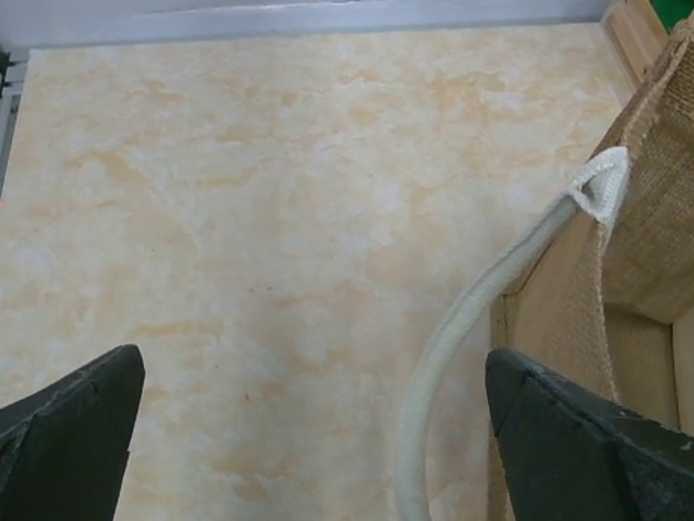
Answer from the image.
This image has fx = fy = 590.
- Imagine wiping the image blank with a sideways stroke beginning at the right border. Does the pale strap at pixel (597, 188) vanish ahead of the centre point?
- yes
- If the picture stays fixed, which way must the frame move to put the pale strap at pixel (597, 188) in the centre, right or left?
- right
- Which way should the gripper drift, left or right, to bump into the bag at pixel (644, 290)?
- right
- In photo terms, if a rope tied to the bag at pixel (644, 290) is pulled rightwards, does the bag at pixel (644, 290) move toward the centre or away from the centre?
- away from the centre
